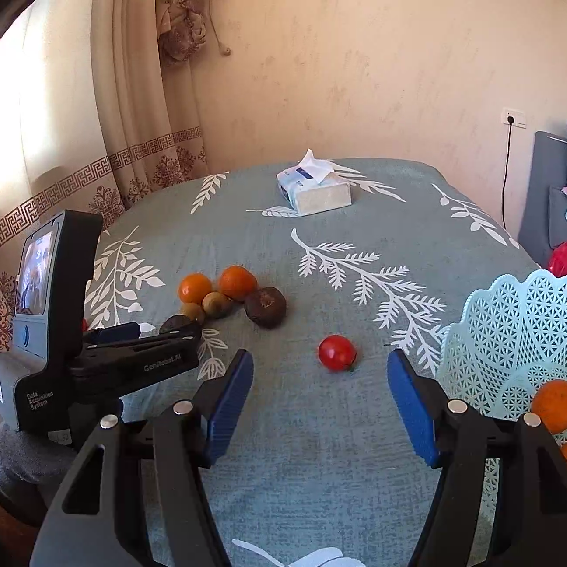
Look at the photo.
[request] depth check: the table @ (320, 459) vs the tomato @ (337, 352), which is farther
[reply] the tomato
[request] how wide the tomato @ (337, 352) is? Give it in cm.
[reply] ~3.0cm
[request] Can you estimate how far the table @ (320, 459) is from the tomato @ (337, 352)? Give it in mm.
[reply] ~78mm
